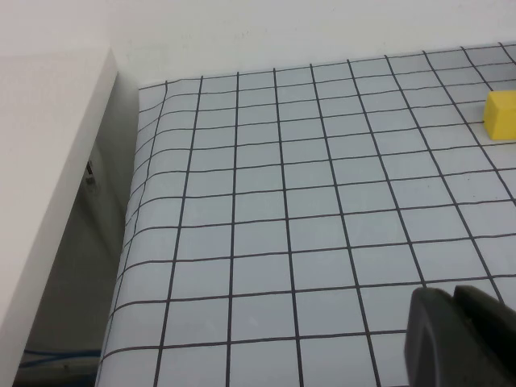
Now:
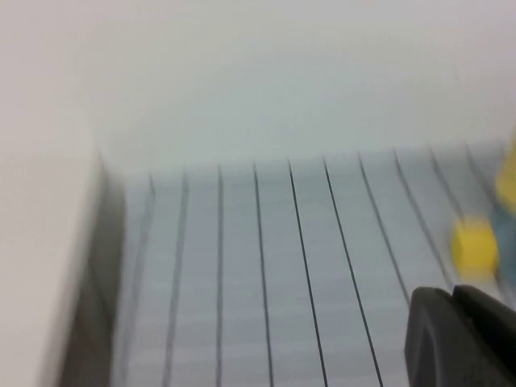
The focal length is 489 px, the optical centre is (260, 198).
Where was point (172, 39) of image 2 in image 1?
out of view
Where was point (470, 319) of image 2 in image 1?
on the gripper
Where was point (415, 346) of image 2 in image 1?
on the gripper
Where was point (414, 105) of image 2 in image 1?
out of view
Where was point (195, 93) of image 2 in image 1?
out of view
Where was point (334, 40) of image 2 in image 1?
out of view
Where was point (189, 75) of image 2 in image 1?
out of view
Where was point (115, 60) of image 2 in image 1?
out of view
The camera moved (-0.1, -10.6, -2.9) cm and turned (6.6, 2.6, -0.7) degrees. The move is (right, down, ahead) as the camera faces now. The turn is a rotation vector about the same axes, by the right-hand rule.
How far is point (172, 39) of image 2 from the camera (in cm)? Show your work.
Same point in image 1: out of view, so can't triangulate
Estimated depth ≈ 63.3 cm
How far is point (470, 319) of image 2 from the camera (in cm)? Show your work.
Same point in image 1: it moves with the camera, so can't triangulate
Estimated depth ≈ 9.8 cm
